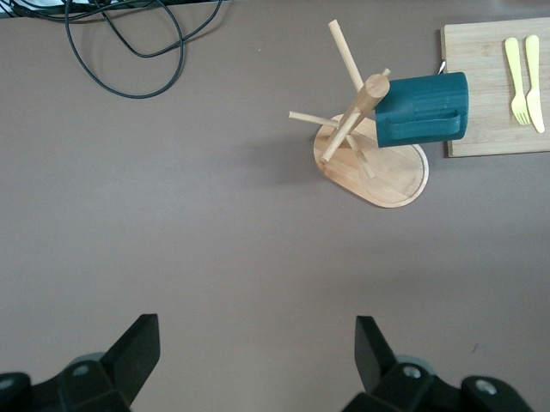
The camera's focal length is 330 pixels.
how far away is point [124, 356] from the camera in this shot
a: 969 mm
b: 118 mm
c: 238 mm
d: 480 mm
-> b
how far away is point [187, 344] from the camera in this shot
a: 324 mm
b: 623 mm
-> b
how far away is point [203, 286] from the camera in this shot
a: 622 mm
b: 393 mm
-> a
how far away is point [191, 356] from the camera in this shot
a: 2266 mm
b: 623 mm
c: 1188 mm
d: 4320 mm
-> b
